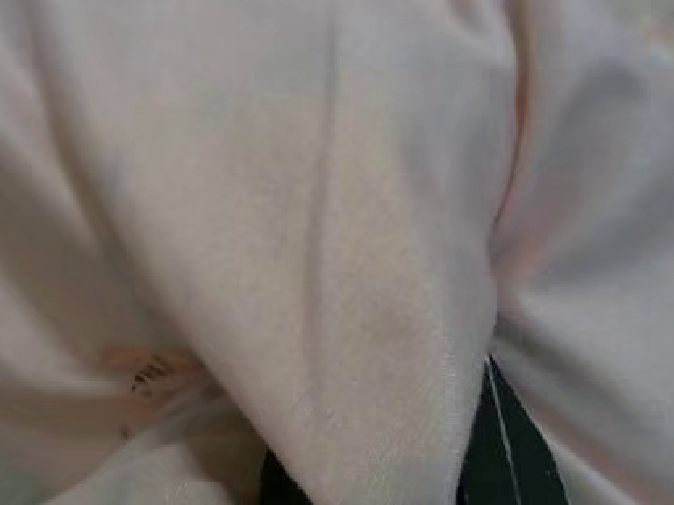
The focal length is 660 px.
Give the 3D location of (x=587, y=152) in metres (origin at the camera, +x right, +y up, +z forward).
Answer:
(0.039, 0.016, 0.102)

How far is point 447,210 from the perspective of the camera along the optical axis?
0.075m

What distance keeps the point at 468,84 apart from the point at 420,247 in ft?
0.102

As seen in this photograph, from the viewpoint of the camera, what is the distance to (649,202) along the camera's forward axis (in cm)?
10.6

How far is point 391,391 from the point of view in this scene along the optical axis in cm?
6.3

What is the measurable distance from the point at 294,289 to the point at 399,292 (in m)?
0.011

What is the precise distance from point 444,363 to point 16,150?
0.067 m

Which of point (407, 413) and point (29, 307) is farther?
point (29, 307)

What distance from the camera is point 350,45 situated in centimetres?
8.2

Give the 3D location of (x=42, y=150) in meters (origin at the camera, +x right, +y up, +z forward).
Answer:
(-0.041, 0.014, 0.091)

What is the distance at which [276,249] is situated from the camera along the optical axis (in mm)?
70

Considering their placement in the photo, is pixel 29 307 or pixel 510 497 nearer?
pixel 510 497

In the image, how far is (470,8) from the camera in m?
0.097

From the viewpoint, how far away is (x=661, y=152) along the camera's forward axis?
107 mm

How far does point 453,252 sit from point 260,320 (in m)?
0.023

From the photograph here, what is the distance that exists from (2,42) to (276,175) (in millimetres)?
56

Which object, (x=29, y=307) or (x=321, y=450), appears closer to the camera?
(x=321, y=450)

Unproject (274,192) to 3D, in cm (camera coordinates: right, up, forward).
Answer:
(-0.7, 0.7, 7.3)

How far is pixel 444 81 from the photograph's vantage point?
85mm

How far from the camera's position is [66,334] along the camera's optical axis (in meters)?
0.116
